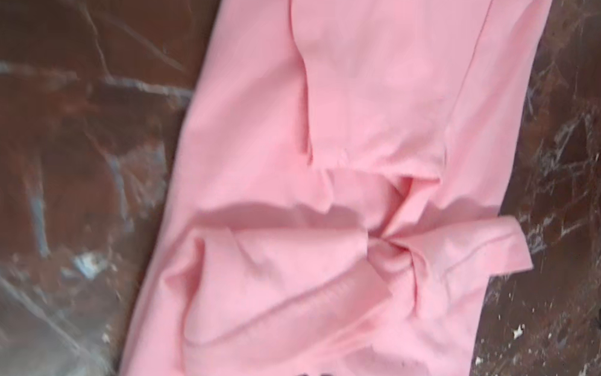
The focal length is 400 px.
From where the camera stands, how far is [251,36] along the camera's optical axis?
18.7 cm

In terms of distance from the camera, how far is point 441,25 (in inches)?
9.35

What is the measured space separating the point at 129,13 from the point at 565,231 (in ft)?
1.224

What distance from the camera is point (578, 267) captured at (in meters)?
0.373

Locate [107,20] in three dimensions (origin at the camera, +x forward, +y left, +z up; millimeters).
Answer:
(165, 78, 64)

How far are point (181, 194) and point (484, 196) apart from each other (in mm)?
203

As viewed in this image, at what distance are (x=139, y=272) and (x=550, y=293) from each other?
343mm

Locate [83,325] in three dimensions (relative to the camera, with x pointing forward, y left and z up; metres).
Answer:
(0.182, 0.093, -0.055)

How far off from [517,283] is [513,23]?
19.2cm

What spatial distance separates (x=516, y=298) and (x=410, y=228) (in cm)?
15.4

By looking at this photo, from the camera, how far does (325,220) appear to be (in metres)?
0.226

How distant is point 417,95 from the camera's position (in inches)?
9.29

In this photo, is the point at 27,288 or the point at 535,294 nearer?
the point at 27,288

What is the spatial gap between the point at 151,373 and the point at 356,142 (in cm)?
14.3

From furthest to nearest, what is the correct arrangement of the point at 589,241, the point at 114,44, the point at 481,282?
1. the point at 589,241
2. the point at 481,282
3. the point at 114,44

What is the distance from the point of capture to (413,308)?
23.8 centimetres

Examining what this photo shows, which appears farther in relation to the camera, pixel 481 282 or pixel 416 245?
pixel 481 282

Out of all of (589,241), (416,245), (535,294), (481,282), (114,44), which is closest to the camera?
(114,44)

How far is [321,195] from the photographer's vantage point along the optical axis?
0.223 metres

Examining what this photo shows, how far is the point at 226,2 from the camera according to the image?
18.1 centimetres

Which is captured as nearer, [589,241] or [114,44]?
[114,44]

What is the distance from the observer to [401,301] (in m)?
0.231

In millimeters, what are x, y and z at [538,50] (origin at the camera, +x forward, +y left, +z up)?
(298, -181, 98)
